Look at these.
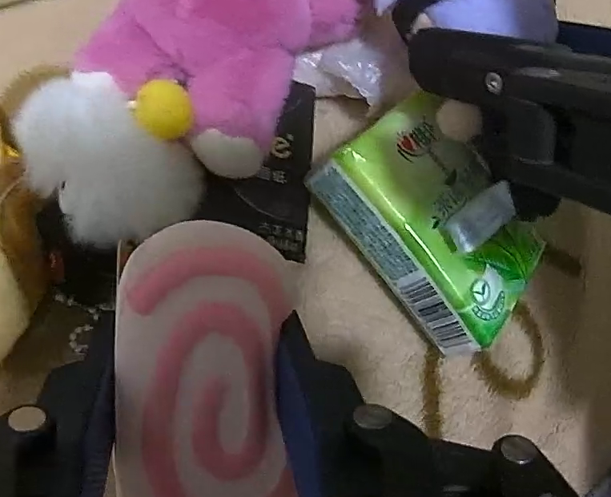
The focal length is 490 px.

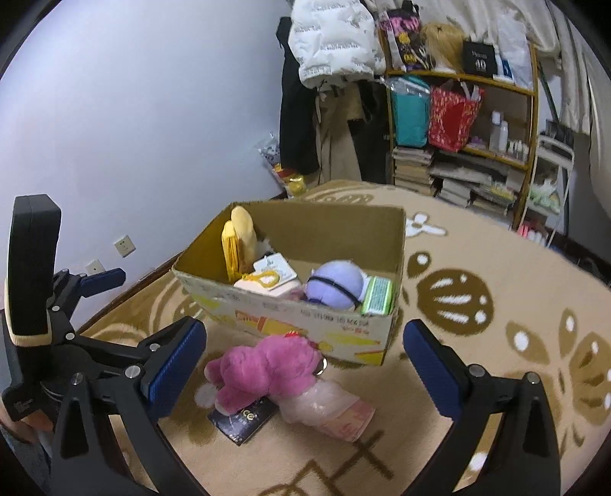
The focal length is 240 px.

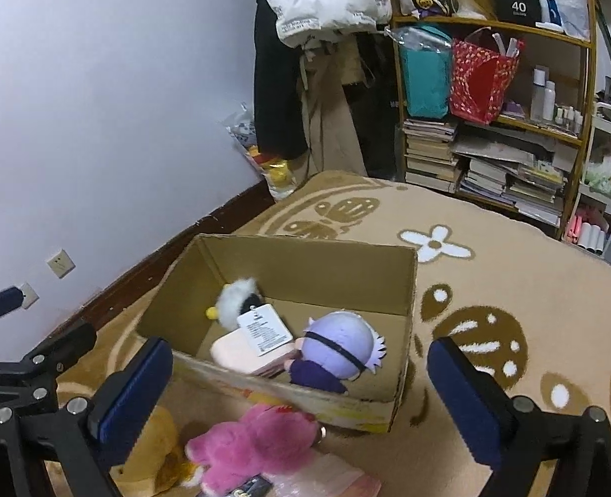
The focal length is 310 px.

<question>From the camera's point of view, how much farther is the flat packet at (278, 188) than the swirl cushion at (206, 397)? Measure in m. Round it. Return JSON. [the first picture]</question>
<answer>{"result_m": 0.05}</answer>
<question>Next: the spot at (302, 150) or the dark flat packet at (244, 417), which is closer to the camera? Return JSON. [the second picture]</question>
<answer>{"result": "dark flat packet at (244, 417)"}</answer>
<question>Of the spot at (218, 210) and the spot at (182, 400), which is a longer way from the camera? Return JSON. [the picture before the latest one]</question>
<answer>{"result": "spot at (218, 210)"}</answer>
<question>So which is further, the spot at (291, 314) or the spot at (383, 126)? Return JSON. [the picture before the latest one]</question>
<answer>{"result": "spot at (383, 126)"}</answer>
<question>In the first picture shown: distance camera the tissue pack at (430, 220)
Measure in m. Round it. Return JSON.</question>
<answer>{"result_m": 0.14}</answer>
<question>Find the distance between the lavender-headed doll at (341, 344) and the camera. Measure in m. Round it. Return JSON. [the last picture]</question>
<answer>{"result_m": 0.27}</answer>
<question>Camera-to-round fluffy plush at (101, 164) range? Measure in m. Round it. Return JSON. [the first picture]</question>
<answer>{"result_m": 0.11}</answer>
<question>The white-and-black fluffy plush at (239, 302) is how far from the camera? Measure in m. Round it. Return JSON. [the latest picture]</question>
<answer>{"result_m": 0.34}</answer>
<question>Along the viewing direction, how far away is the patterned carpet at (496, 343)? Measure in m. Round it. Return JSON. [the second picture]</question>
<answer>{"result_m": 0.20}</answer>
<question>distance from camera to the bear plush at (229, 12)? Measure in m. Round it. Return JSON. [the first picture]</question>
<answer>{"result_m": 0.12}</answer>
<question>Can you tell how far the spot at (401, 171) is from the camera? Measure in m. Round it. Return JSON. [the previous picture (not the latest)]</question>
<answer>{"result_m": 1.02}</answer>
